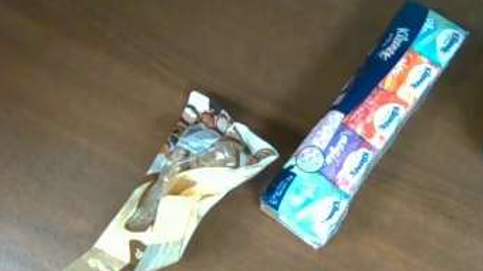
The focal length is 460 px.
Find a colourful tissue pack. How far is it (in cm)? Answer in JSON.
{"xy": [308, 195], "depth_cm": 41.9}
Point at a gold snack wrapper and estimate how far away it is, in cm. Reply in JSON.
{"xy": [210, 156], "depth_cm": 43.2}
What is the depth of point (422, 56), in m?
0.456
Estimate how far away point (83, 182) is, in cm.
47.5
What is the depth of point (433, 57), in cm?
45.7
